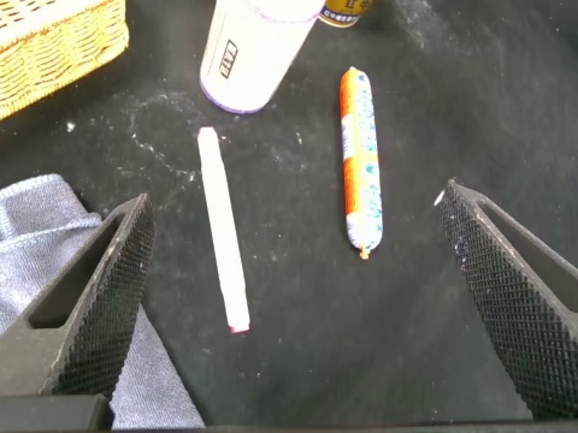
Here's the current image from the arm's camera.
Depth comparison between the white marker at pixel x=219, y=229 and the grey towel at pixel x=9, y=266: which is farther?
white marker
Judging by depth only, is the orange sausage at pixel x=360, y=156 nearer to the viewer than the point at x=243, y=407? Answer yes or no.
No.
Is the point at x=188, y=65 further back in the scene than the point at x=275, y=350? Answer yes or no.
Yes.
